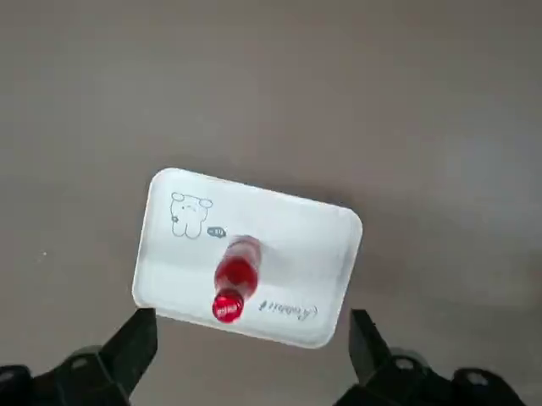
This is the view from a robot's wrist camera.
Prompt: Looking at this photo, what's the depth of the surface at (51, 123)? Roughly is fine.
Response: Depth: 461 millimeters.

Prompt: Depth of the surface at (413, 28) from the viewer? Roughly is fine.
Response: I'd say 440 millimeters.

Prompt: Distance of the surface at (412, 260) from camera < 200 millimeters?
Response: No.

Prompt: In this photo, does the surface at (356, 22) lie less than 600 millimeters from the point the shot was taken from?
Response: Yes.

